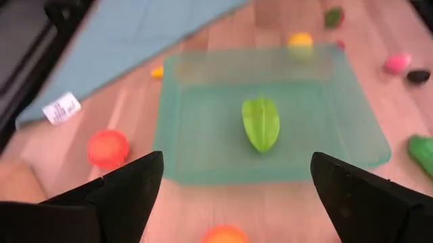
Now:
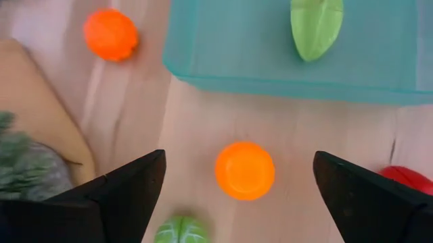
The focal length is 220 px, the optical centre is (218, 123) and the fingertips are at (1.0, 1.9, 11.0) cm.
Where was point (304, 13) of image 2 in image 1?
[252, 120]
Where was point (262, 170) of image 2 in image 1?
out of view
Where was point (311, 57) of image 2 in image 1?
[264, 148]
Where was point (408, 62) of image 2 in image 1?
[336, 144]
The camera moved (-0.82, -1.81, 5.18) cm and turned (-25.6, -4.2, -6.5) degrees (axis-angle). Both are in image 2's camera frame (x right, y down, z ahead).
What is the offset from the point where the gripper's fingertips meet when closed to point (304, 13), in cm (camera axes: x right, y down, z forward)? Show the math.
Same point in image 1: (252, 120)
Lens distortion: small
Corrected for the turn = (252, 120) rotated by (25.6, 4.2, 6.5) degrees = (280, 19)
Shift in x = 280 - 304 = -24 px
Pixels from centre = 280 - 218 = 62 px
Depth = (focal length * move right - pixels from centre * move ahead) / shift = (220 * (-0.82) - 62 * 5.18) / (-24) = (-180.4 - 321.16) / (-24) = -501.56 / (-24) = 20.9 cm
Right of the camera: about 8.2 cm
Down from the camera: about -10.7 cm
Offset = (right, down, depth) - fingertips = (8.2, -10.7, 20.9) - (1.0, 1.9, 11.0) = (7.2, -12.6, 9.9) cm
Is that point where the fingertips would close? no
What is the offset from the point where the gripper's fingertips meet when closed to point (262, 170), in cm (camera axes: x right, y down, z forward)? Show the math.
Same point in image 1: out of view, so can't triangulate
Depth: about 17.6 cm
Right of the camera = (x - centre x) * depth / focal length = (262 - 218) * 17.6 / 220 = 3.5 cm
Down from the camera = (y - centre y) * depth / focal length = (170 - 123) * 17.6 / 220 = 3.8 cm
Offset = (right, down, depth) - fingertips = (3.5, 3.8, 17.6) - (1.0, 1.9, 11.0) = (2.5, 1.9, 6.6) cm
Is that point where the fingertips would close? no
